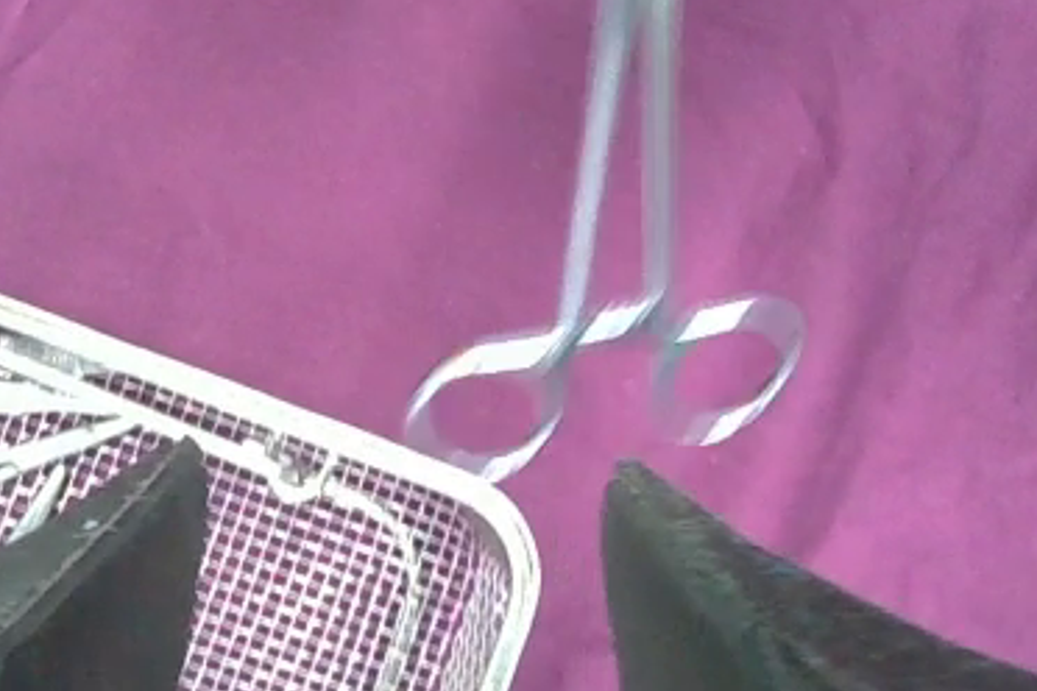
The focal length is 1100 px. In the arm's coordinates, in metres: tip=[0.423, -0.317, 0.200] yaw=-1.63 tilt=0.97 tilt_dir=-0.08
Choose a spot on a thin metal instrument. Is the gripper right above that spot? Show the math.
Thin metal instrument: at (636, 6)
Spot straight below the gripper: (388, 466)
Gap right in the picture ≈ 0.077 m
Gap up in the picture ≈ 0.143 m
Picture right, in the arm's axes = (cos(yaw), sin(yaw)) = (cos(-1.63), sin(-1.63)) = (-0.059, -0.998)
Picture up, in the arm's axes = (-sin(yaw), cos(yaw)) = (0.998, -0.059)
Move = gap right × picture right + gap up × picture up = 0.077 × (-0.059, -0.998) + 0.143 × (0.998, -0.059) = (0.138, -0.085) m
New position = tip + move = (0.423, -0.317) + (0.138, -0.085) = (0.561, -0.402) m
Distance to move = √(0.138² + (-0.085)²) = 0.162 m
Lined up (within 0.02 m)? 0.162 ≥ 0.02, so no
